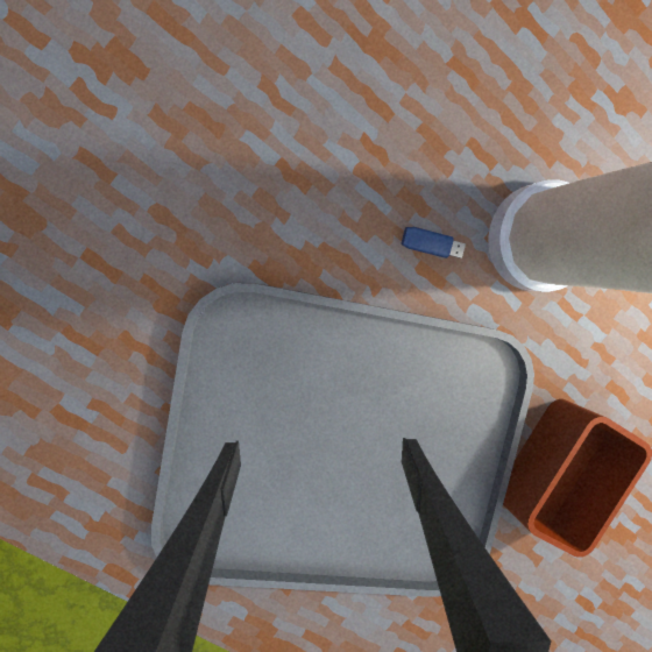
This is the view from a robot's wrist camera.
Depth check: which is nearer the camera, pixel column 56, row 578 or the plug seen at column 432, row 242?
plug seen at column 432, row 242
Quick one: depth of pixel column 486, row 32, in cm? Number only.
31.4
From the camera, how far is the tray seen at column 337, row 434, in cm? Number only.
33.8
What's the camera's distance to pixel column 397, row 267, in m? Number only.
0.329
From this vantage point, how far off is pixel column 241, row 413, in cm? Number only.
32.3
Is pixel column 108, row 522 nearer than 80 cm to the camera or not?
yes
